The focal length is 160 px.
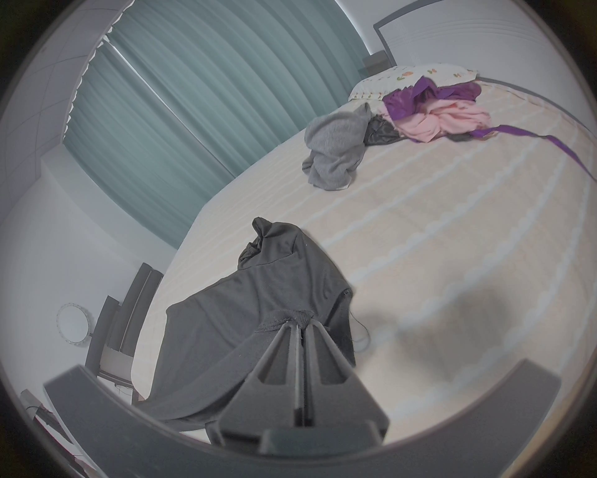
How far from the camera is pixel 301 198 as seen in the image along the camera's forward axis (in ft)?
1.274

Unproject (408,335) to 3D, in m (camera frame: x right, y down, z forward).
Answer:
(0.108, 0.094, 0.124)

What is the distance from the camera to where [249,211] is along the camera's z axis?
1.780ft

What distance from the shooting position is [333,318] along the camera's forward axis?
0.577 ft

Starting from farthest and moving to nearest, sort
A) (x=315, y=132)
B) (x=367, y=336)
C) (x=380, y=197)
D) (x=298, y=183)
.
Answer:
(x=298, y=183), (x=315, y=132), (x=380, y=197), (x=367, y=336)

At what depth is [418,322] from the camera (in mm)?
125

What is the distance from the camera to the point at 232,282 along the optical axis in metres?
0.336

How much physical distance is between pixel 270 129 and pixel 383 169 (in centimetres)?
133.5

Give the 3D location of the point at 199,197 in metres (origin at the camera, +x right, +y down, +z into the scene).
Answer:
(-1.134, -0.477, 1.640)

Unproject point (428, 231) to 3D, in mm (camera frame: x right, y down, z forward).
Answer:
(166, -10, 172)

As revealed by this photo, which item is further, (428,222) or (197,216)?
(197,216)

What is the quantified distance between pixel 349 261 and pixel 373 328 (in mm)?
92

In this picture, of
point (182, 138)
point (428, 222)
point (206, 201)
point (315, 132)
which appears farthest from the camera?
point (206, 201)

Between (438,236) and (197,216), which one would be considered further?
(197,216)

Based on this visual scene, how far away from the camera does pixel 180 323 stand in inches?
14.13

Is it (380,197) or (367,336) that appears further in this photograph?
(380,197)

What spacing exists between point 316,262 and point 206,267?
405 millimetres

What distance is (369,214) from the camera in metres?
0.243

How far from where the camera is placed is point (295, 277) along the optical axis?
0.804 feet

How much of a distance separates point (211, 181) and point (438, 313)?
1.891 meters

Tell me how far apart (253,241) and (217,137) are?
1.430m

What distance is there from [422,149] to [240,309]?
48.3 cm

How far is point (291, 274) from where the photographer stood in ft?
0.833
